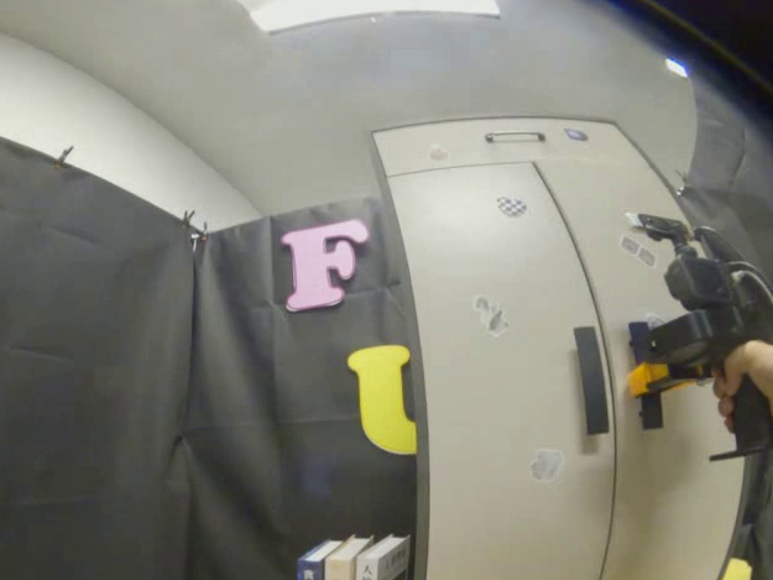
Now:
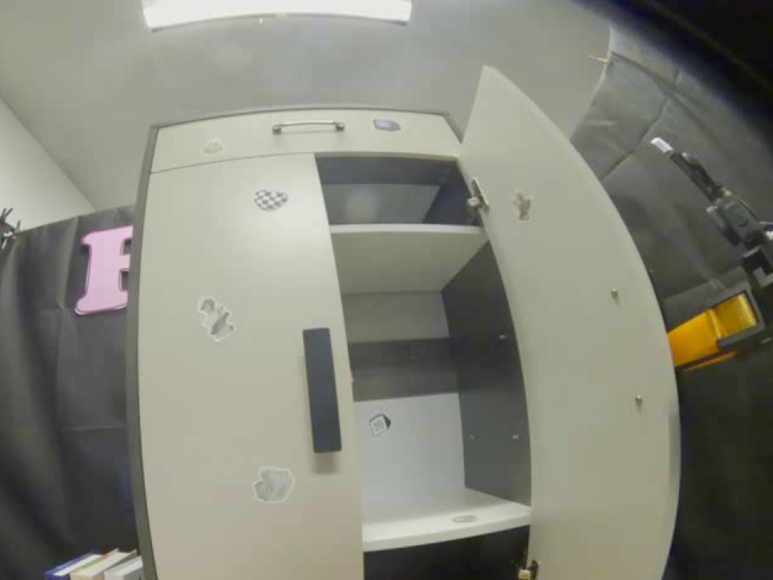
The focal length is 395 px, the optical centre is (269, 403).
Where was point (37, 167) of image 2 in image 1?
[198, 173]
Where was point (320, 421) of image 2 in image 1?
[592, 407]
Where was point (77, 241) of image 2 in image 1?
[275, 241]
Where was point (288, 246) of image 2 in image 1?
[539, 250]
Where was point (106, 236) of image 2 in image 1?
[306, 236]
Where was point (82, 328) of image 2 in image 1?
[295, 324]
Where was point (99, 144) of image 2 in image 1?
[254, 147]
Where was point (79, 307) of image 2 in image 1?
[291, 304]
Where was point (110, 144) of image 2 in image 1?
[265, 147]
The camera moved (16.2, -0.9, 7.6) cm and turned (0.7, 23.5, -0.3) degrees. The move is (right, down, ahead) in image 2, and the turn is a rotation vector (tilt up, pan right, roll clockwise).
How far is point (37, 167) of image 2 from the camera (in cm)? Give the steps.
In image 1: (198, 173)
Lens distortion: too large to triangulate
Depth by eye ≈ 166.3 cm
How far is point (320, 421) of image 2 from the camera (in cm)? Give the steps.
In image 1: (592, 407)
Lens distortion: too large to triangulate
Depth by eye ≈ 41.7 cm
